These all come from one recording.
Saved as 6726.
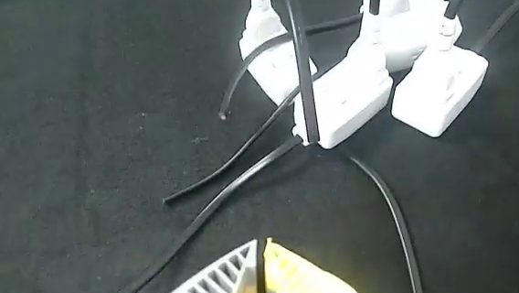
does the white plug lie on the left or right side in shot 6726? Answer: right
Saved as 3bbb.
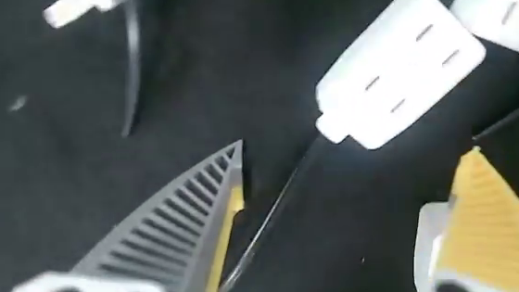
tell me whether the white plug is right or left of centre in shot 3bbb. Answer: right
